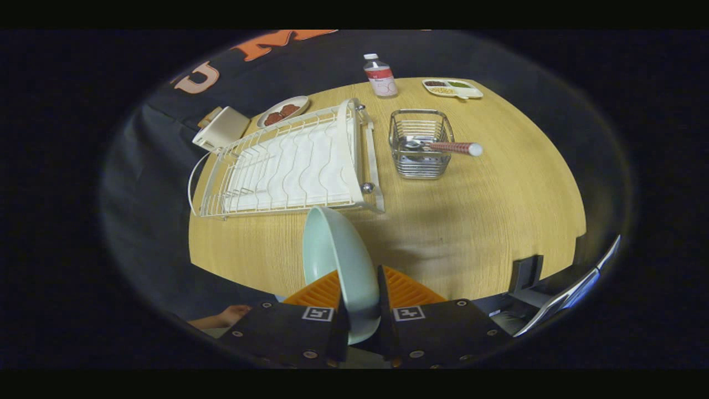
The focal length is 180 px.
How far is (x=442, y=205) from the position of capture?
0.823 feet

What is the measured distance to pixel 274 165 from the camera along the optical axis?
14.91 inches

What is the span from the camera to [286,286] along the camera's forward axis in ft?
0.935

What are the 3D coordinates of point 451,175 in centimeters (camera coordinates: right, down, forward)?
(14.5, -5.6, 25.8)

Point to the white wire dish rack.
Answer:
(288, 166)

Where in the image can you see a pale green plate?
[338,260]

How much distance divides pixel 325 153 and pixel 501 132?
364mm

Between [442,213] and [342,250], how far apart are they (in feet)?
0.622

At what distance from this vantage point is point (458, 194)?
248mm

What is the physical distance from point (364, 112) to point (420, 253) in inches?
11.85

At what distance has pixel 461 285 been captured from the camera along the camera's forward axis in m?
0.207

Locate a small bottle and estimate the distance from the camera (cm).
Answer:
(380, 76), 31.2 cm

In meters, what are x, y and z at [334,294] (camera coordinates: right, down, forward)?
(-0.016, 0.063, 0.100)

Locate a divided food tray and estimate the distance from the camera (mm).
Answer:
(452,88), 313 mm

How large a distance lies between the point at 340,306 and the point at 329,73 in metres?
0.689

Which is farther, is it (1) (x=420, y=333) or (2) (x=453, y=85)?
(2) (x=453, y=85)

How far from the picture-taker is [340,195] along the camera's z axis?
30.2cm

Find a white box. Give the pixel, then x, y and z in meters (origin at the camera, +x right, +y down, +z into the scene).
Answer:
[221,129], at (-0.460, -0.296, 0.418)

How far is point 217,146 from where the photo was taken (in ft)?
1.473

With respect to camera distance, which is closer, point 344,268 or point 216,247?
point 344,268

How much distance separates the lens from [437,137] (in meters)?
0.266

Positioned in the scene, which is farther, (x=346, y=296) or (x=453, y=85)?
(x=453, y=85)

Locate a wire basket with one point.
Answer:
(420, 144)
